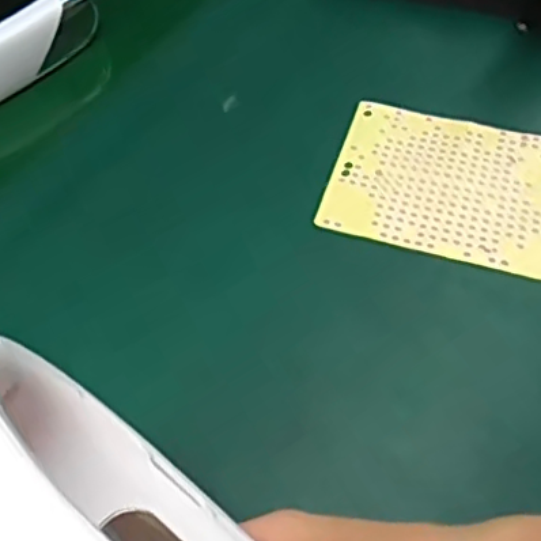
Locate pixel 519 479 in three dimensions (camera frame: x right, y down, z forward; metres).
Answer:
(0.118, 0.096, 0.385)

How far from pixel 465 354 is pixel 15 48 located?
37.5 centimetres

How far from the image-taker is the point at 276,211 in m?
0.476

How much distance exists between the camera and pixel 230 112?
53.0cm

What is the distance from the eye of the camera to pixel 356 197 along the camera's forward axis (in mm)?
475

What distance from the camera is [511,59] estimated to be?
580 mm

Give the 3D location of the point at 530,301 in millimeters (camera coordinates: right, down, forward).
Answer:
(143, 14, 432)

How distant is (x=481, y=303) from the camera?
430 millimetres

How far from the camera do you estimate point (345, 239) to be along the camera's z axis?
0.457 meters

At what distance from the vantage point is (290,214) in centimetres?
47.3

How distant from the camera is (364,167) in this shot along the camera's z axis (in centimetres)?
49.1

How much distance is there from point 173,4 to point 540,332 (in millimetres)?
404

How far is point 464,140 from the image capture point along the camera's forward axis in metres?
0.500

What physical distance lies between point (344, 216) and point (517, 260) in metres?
0.101

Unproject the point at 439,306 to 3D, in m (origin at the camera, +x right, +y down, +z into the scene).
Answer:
(0.092, 0.017, 0.428)
